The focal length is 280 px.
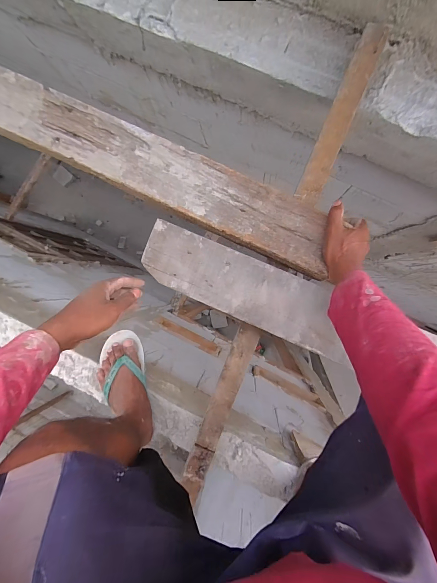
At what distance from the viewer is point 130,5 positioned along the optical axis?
0.680 m

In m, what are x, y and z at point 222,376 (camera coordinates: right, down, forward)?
(0.010, 0.186, 0.607)

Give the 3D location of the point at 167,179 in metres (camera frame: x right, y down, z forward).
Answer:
(-0.097, -0.215, 0.534)

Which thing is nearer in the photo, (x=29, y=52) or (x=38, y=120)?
(x=38, y=120)

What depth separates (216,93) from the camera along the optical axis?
80.7 centimetres

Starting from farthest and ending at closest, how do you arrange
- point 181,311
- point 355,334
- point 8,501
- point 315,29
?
point 181,311 → point 315,29 → point 355,334 → point 8,501

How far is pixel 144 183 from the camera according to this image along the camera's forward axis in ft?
1.769

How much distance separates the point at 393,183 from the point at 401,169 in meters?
0.104

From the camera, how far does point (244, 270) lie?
529mm

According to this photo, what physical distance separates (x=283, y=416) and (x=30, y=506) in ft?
2.777

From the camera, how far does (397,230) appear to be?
1.134 meters

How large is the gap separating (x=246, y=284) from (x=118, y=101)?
115.3cm

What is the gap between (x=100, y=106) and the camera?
1.274m

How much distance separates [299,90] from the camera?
0.649 meters

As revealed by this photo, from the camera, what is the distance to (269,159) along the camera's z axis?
103.2cm

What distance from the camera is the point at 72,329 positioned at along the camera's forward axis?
36.2 cm

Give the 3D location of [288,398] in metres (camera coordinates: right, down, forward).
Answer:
(0.286, 0.438, 1.141)

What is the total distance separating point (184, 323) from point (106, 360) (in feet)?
2.791

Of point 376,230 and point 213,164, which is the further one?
point 376,230

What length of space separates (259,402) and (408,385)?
76.0 centimetres

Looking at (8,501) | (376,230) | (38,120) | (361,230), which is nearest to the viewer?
(8,501)

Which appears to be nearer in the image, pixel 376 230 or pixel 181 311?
pixel 376 230

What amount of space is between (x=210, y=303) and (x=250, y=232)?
155 millimetres
